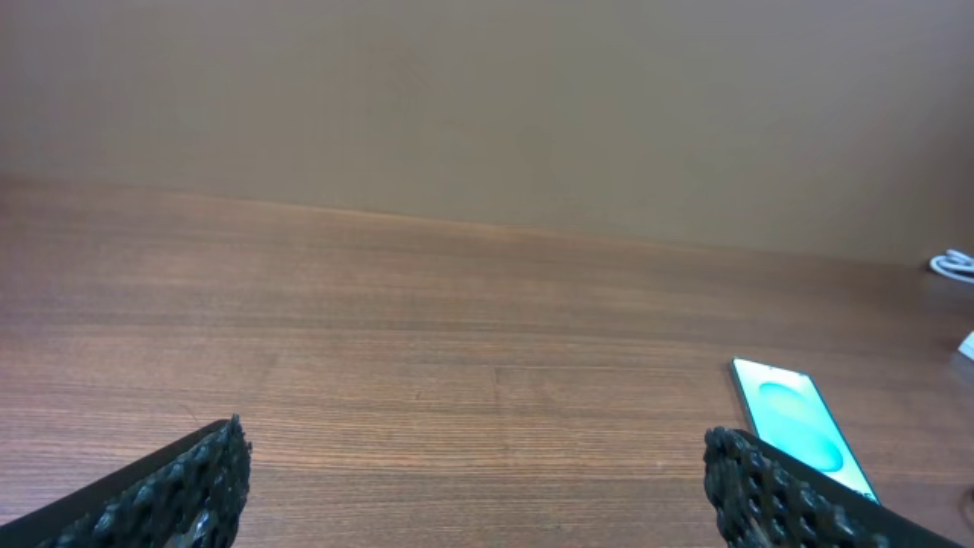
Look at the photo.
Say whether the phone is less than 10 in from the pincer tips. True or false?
false
